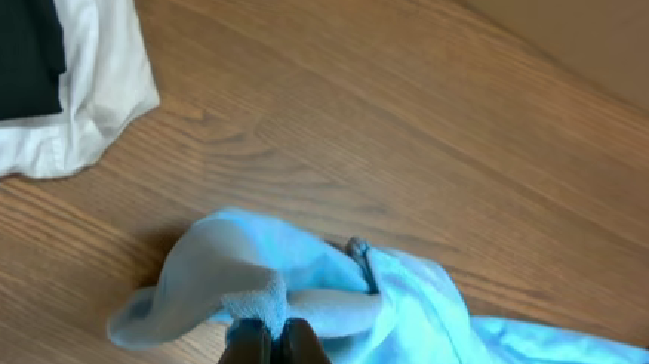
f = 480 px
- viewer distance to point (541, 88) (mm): 548
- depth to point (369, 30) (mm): 492
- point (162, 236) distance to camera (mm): 380
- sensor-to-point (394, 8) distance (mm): 508
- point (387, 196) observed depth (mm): 456
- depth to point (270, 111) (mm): 435
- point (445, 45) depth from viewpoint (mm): 518
